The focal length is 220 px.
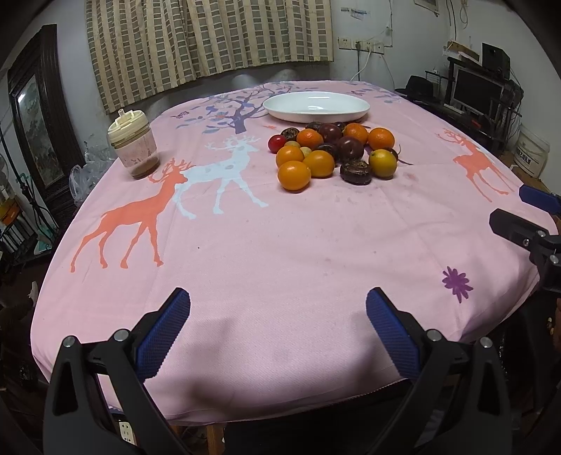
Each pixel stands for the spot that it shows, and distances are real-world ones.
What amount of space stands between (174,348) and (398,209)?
0.253 m

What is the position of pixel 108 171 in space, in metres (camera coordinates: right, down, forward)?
(-0.407, -0.142, 0.386)

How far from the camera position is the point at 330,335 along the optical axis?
0.426 feet

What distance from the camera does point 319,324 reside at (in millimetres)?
138

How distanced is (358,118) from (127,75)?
1.274 m

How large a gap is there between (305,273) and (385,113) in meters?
0.500

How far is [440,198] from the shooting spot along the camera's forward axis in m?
0.216

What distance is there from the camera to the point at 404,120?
41.0 cm

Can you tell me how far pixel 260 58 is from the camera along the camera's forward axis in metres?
0.904

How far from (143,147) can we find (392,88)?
5.202 ft

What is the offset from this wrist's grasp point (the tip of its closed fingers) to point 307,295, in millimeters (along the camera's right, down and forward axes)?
(23, 15, 26)

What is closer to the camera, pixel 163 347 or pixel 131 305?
pixel 163 347

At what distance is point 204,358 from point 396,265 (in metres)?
0.166

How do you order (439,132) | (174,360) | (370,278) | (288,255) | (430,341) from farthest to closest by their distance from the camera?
(439,132), (288,255), (370,278), (174,360), (430,341)

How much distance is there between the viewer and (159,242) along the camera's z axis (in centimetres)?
21.9

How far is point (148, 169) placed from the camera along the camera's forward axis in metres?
0.346

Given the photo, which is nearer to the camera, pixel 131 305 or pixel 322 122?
pixel 131 305

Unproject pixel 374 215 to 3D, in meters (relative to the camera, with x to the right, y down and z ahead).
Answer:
(0.102, -0.015, 0.210)

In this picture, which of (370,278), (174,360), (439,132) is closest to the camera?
(174,360)

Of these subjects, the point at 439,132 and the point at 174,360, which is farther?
the point at 439,132

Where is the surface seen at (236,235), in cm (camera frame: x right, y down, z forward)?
(-4.1, 0.5, 21.3)

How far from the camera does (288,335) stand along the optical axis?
0.135 m

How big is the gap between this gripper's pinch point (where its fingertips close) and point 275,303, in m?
0.032

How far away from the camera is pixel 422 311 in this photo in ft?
0.405

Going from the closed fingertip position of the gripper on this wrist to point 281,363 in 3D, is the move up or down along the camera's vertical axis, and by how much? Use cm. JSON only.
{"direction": "down", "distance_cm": 5.1}

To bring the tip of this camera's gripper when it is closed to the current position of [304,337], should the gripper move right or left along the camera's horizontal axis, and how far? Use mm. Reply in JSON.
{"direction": "right", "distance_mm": 19}

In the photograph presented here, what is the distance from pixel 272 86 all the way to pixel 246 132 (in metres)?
0.470
